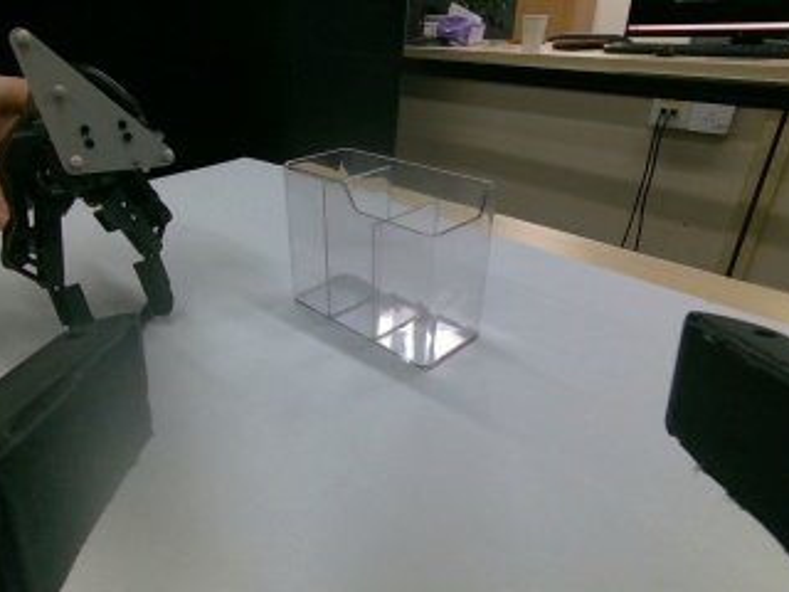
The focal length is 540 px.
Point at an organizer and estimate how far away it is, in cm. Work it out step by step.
Location: (380, 193)
Endpoints: (291, 245), (485, 270)
Apparent size = √((485 − 291)² + (270 − 245)²) = 196 px
True size ≈ 12.8 cm
Depth = focal length × true size ÷ apparent size = 540 × 12.8 ÷ 196 = 35.3 cm
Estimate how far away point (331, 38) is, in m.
1.32
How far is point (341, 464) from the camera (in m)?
0.25
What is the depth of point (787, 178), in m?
1.21
